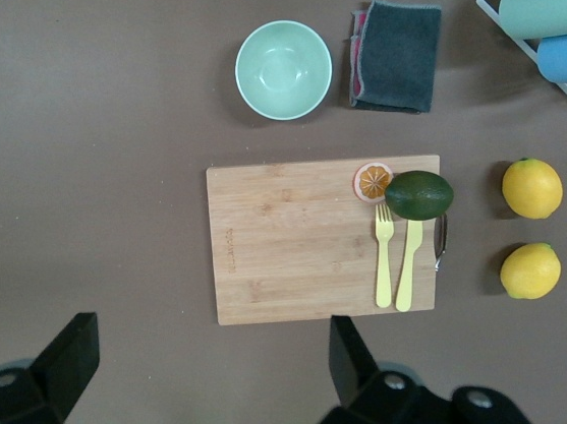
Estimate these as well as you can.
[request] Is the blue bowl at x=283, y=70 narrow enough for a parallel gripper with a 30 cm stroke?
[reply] yes
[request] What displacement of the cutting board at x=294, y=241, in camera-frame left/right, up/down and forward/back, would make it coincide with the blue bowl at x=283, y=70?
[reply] left 2.0 cm; up 23.5 cm; back 4.0 cm
